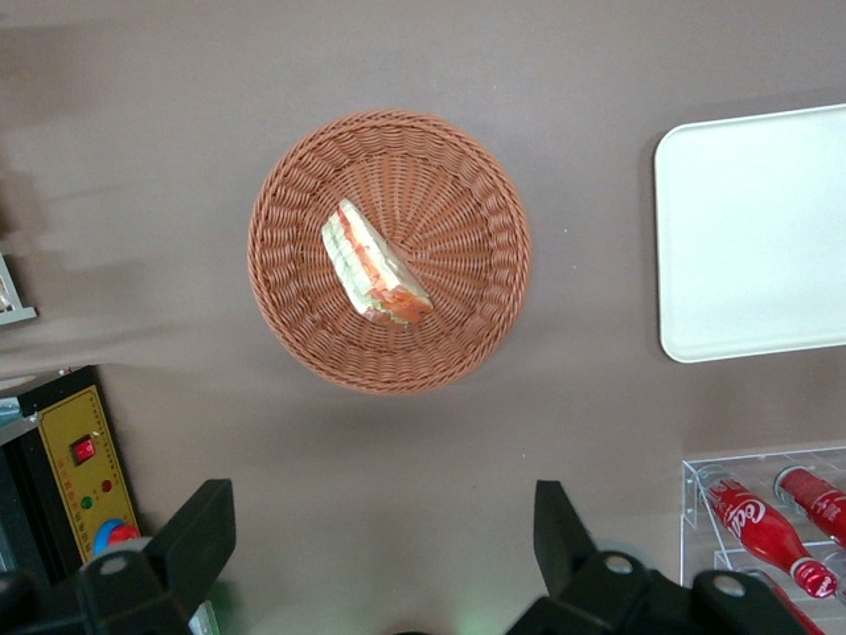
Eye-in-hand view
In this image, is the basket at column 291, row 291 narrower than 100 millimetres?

no

